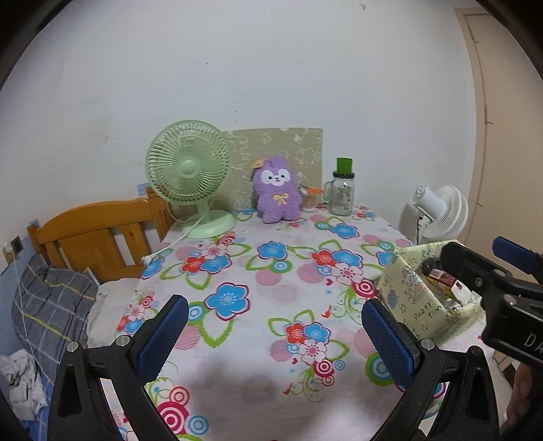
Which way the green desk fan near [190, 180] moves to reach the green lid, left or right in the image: right.
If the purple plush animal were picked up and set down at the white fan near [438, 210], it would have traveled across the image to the right.
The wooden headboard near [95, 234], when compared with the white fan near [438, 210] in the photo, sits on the left.
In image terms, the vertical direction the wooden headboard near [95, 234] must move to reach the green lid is up.
